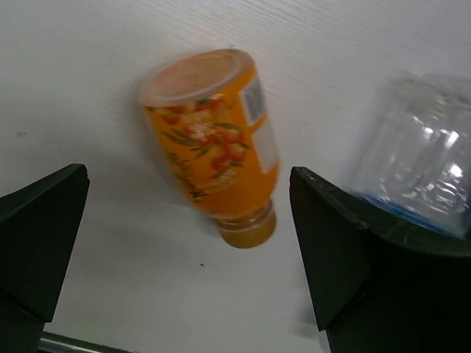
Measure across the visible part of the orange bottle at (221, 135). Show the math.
True size ≈ 12.1 cm
Edges: (186, 58), (268, 237)
Size in the image = √((268 − 186)² + (237 − 58)²) = 197 px
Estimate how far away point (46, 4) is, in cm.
21.3
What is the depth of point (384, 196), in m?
0.279
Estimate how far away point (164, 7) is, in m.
0.224
